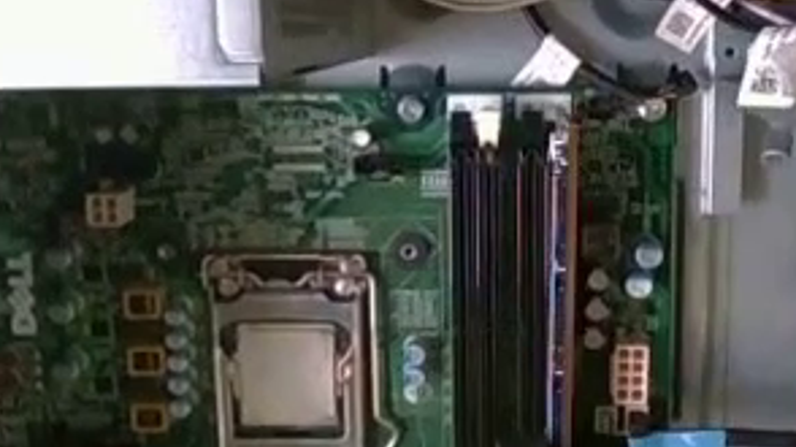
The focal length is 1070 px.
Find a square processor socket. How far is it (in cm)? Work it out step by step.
Pixel: (296, 315)
Endpoints: (213, 363), (375, 350)
Size in pixels = √((375 − 213)² + (363 − 350)²) = 163 px
Physical size ≈ 5.0 cm
Depth = focal length × physical size / size in pixels = 1070 × 5.0 / 163 = 32.8 cm
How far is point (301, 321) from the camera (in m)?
0.328
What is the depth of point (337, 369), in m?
0.331
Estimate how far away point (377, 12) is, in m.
0.327
